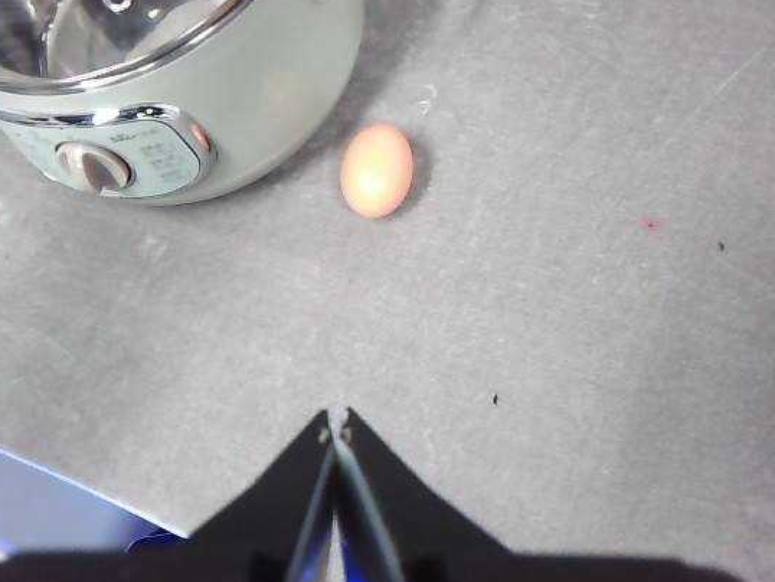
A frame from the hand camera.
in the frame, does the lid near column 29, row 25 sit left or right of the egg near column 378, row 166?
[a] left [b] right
[a]

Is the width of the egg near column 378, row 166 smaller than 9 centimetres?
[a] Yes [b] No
[a]

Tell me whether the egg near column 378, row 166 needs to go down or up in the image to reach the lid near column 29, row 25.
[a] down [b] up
[b]

